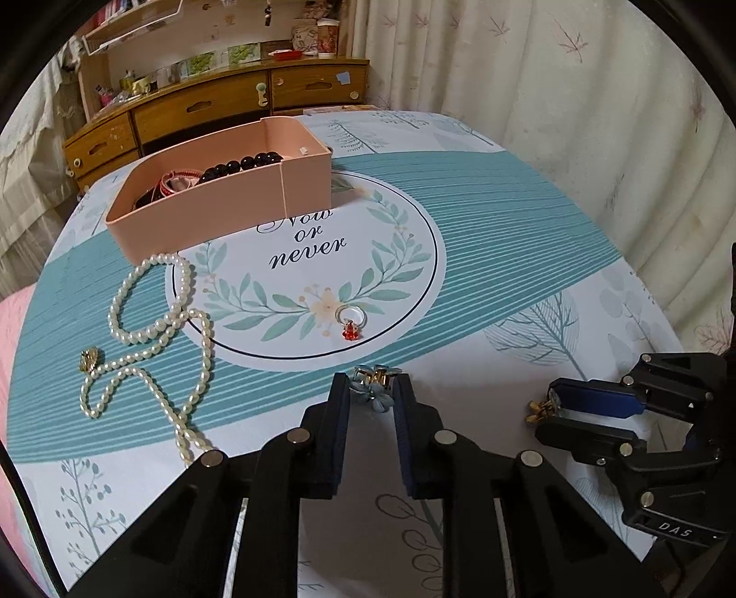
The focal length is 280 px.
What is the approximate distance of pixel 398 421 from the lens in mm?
98

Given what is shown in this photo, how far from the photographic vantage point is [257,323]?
147 millimetres

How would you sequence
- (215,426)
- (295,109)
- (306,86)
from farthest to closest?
1. (295,109)
2. (306,86)
3. (215,426)

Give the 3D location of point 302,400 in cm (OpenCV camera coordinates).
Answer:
(-3.0, 4.1, 12.5)

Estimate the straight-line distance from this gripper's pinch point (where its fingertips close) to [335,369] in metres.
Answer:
0.02

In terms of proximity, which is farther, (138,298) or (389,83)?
(389,83)

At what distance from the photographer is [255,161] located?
0.23m

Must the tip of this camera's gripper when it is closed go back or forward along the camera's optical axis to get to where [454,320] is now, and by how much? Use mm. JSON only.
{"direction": "forward", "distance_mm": 27}

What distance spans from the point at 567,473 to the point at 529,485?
0.09 meters

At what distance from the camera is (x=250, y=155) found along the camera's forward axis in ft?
0.82

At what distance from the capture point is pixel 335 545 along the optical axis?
8.7 cm

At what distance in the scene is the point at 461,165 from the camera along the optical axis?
0.29 m

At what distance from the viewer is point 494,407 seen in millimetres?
128

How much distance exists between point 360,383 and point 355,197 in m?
0.16

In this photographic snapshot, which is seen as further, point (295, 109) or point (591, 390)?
point (295, 109)

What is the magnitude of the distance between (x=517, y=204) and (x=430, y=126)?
0.757ft

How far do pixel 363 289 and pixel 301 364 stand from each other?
58 mm

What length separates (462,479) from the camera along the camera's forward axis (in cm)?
6.0

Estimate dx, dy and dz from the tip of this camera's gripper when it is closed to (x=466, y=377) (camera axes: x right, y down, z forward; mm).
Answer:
(52, -1, 7)

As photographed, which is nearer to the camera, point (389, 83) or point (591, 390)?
point (591, 390)

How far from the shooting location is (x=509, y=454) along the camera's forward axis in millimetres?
113

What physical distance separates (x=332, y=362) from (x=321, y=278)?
5.6cm

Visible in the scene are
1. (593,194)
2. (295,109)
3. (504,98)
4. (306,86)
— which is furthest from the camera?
(295,109)

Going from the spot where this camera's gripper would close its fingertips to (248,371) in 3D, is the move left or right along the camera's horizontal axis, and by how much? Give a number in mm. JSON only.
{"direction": "left", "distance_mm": 58}

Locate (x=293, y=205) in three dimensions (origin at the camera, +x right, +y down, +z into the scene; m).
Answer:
(-0.054, -0.079, 0.194)

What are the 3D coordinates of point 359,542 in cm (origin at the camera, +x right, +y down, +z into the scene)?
(-0.3, 9.6, 8.9)

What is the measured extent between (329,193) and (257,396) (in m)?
0.15
